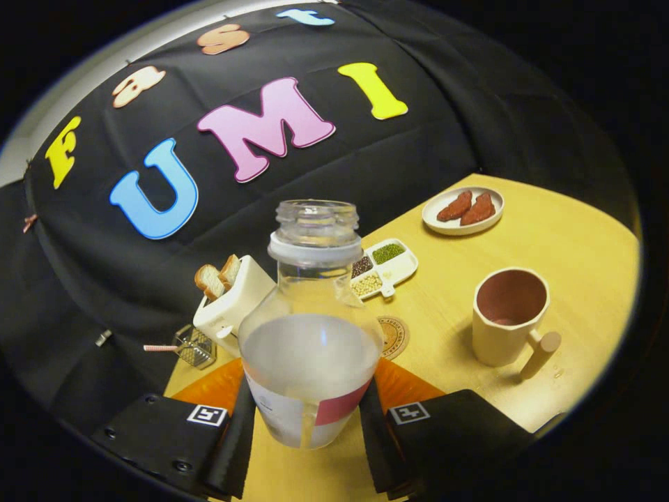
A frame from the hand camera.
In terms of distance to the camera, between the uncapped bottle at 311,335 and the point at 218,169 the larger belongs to the point at 218,169.
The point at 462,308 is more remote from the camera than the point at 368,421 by 22 centimetres.
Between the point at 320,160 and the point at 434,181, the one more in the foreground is the point at 320,160.
